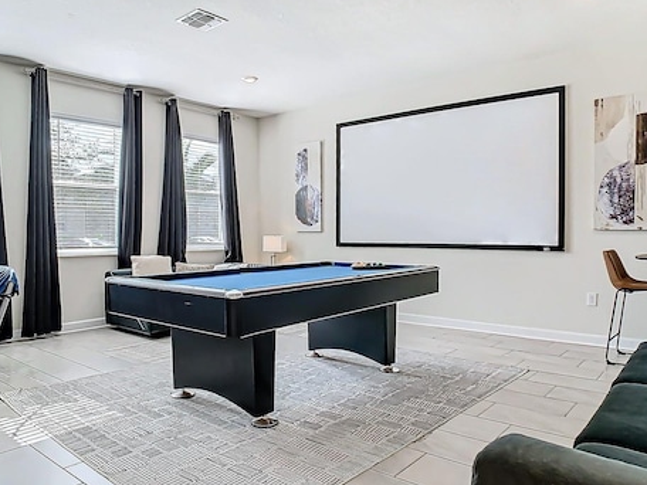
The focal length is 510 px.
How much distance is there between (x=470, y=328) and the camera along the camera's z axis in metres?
5.57

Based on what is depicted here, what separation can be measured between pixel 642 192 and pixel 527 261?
1171 millimetres

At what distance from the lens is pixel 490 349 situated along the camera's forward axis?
15.4ft

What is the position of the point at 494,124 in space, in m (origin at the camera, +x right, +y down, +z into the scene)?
(1.75, -1.22, 5.29)

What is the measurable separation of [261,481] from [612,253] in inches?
136

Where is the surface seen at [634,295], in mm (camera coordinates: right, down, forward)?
(2774, 473, 4628)

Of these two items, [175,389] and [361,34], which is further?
[361,34]

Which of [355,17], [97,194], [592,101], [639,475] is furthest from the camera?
[97,194]

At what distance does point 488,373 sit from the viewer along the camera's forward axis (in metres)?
3.90

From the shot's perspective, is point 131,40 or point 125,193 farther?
point 125,193

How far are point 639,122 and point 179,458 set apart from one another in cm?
455

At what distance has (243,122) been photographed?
7.40m

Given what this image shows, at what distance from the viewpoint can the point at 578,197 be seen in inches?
192

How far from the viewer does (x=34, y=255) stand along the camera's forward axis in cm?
508

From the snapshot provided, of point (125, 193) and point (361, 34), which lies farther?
point (125, 193)

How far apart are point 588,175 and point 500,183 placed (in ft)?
2.64

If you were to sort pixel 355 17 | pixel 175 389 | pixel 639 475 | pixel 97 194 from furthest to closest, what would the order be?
pixel 97 194 > pixel 355 17 > pixel 175 389 > pixel 639 475

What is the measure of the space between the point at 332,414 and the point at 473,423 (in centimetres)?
80

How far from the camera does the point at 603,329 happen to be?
4.78 metres

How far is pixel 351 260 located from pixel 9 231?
12.3 feet

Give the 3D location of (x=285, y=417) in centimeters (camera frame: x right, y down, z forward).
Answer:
(-22, 102, 300)

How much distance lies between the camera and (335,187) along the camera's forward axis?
6663 millimetres

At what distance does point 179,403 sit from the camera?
3220 millimetres
